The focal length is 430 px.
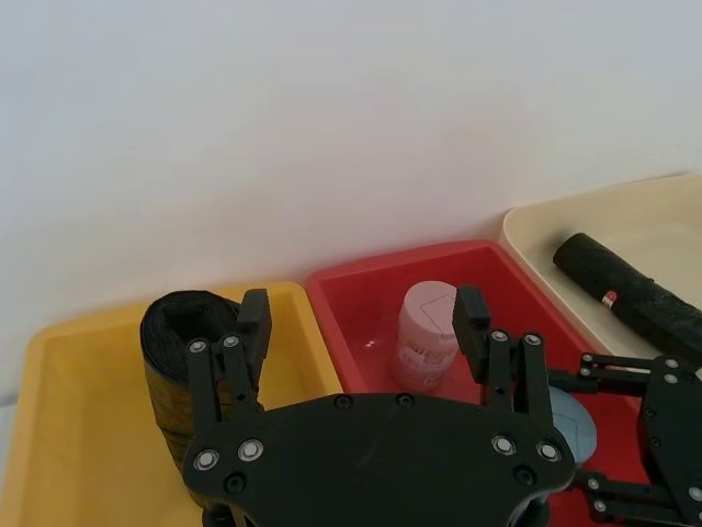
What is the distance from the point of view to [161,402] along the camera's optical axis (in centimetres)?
18.2

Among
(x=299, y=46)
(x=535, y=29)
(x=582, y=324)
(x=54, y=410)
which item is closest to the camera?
(x=299, y=46)

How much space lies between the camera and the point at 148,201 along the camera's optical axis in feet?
0.796

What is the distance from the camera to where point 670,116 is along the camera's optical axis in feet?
1.476

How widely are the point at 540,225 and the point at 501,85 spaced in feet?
0.627

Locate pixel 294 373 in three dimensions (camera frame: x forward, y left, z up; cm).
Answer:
(34.7, 4.5, -8.7)

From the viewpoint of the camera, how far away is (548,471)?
9.6cm

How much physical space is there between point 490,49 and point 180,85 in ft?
0.664

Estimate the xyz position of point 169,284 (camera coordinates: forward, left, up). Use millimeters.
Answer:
(292, 123, -13)

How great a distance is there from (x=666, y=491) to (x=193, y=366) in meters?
0.211

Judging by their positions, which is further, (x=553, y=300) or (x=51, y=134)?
(x=553, y=300)

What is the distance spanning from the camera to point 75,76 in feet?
0.618

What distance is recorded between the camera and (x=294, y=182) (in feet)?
0.920

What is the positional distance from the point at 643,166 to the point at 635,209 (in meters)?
0.056

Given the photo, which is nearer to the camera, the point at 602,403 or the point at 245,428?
the point at 245,428

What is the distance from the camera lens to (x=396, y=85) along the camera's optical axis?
0.271 m

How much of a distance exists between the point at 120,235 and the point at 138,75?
0.094m

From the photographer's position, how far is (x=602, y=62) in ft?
1.146

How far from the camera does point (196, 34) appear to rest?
0.658ft

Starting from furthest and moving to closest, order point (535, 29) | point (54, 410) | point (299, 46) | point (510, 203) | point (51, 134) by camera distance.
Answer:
1. point (510, 203)
2. point (535, 29)
3. point (54, 410)
4. point (299, 46)
5. point (51, 134)

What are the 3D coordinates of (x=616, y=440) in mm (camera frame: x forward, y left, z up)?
(300, -188, -123)

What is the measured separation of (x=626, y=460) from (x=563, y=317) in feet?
0.350
